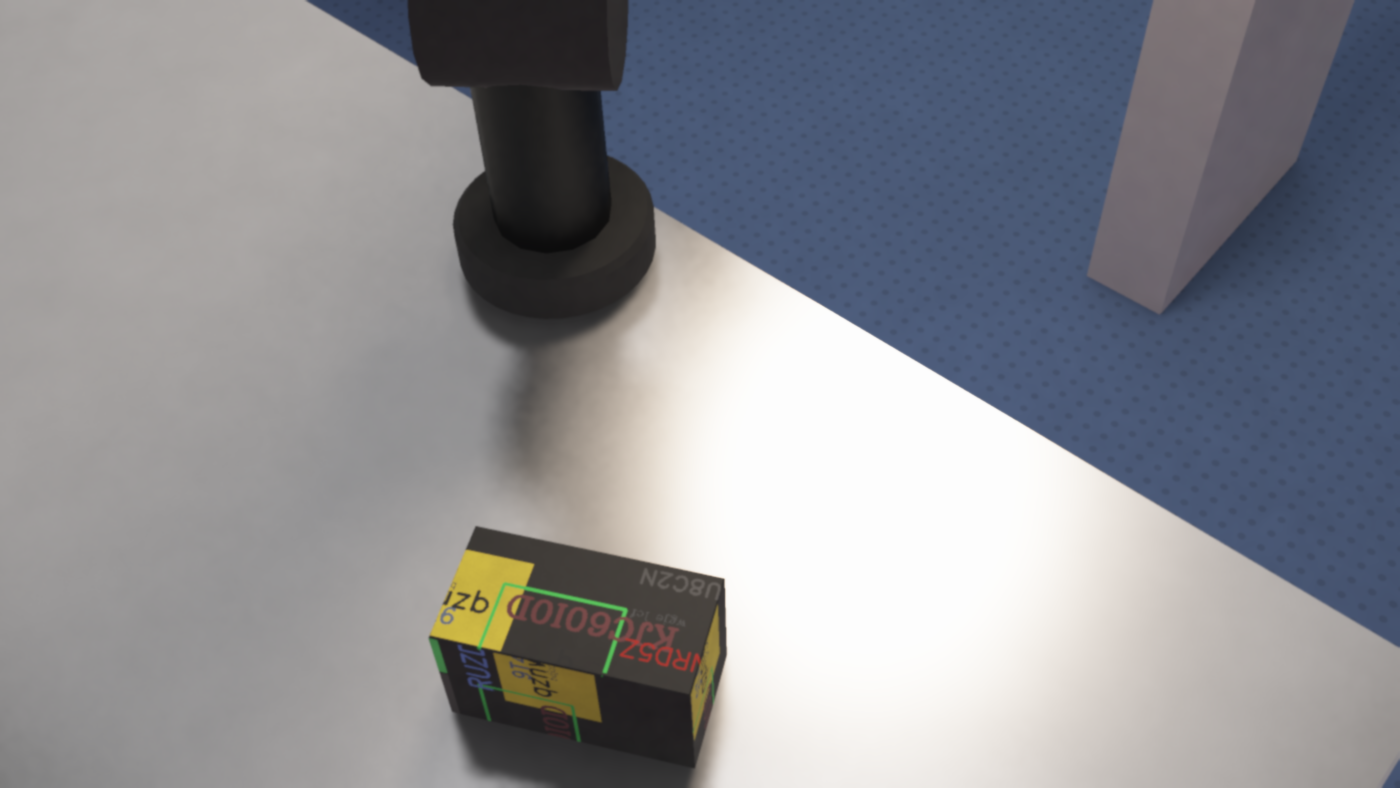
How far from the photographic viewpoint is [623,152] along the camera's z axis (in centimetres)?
242.0

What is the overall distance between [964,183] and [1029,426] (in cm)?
46.6

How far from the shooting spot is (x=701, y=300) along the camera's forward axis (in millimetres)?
984

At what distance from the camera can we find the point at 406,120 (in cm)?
109.9

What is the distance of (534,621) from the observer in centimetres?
75.1

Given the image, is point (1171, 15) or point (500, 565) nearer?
point (500, 565)

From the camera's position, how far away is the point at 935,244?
7.473 ft

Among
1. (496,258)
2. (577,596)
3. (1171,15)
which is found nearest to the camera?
(577,596)

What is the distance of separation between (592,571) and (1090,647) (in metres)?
0.268

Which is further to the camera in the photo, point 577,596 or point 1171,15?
point 1171,15

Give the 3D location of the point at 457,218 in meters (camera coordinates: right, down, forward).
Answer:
(-0.153, -0.111, 0.987)

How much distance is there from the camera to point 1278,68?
199.8cm

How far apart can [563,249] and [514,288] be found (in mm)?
39

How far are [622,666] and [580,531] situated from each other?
6.04 inches

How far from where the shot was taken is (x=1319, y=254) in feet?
7.365

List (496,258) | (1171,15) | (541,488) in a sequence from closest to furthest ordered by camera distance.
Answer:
(541,488)
(496,258)
(1171,15)

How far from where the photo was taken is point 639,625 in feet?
2.455

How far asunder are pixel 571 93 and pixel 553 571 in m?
0.279

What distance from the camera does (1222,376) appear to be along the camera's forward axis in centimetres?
210.8

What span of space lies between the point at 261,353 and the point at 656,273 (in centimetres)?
25.1

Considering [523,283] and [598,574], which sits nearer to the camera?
[598,574]

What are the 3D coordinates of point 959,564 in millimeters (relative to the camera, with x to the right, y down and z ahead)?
(142, 94, 856)

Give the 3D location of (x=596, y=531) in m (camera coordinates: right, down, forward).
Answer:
(-0.058, 0.077, 0.876)
